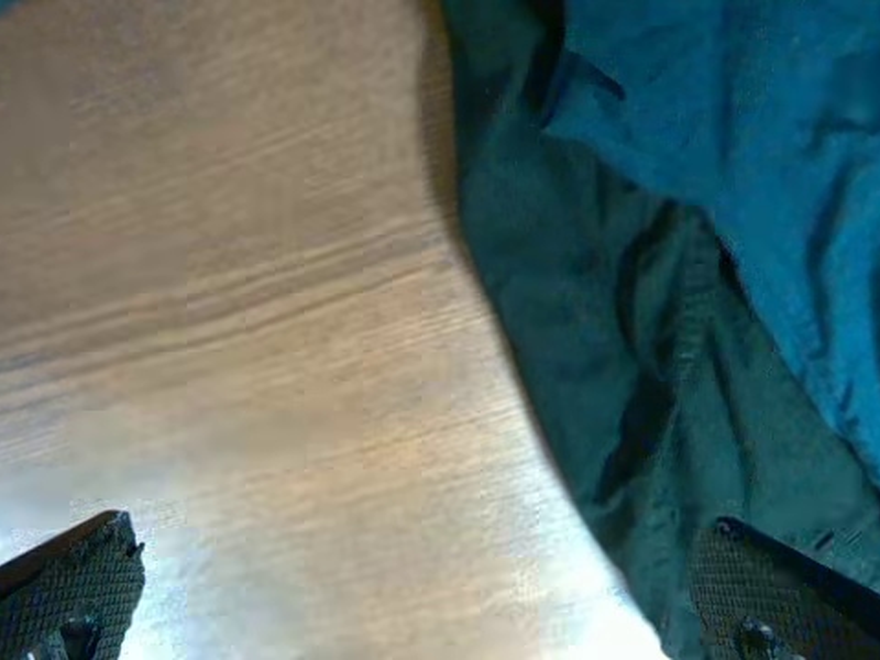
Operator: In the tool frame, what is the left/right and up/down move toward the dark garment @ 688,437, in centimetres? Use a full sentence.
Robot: The sideways and vertical offset from the gripper's axis to the dark garment @ 688,437 is 12.1 centimetres to the right and 8.4 centimetres down.
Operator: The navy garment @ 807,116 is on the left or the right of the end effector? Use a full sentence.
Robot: With respect to the fingers, the navy garment @ 807,116 is located on the right.
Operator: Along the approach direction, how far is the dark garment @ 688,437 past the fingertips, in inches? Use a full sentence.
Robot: The axial distance from the jaws to the dark garment @ 688,437 is 6.0 inches.
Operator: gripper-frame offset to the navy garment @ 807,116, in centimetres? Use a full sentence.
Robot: Using the gripper's own axes, the move from the fingertips to the navy garment @ 807,116 is 13.0 centimetres to the right, 5.4 centimetres up and 13.8 centimetres forward.
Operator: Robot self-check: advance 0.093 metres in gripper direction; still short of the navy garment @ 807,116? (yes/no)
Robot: yes
